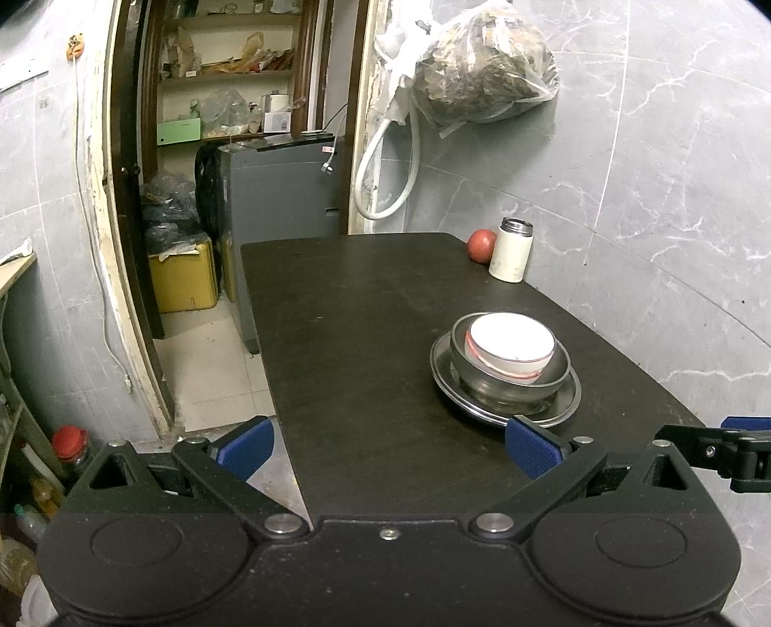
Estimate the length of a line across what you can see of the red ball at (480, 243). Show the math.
Real size ~ 6.7 cm
Edge pixels: (476, 262), (484, 228)
Apparent size = sqrt((484 - 476)**2 + (262 - 228)**2) = 35 px
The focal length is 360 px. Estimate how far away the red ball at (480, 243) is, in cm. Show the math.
Depth = focal length * real size / apparent size = 360 * 6.7 / 35 = 68.9 cm
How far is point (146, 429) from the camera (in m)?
1.00
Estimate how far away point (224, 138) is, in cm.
160.0
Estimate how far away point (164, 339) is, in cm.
152.0
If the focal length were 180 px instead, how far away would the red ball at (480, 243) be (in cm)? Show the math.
Depth = focal length * real size / apparent size = 180 * 6.7 / 35 = 34.5 cm
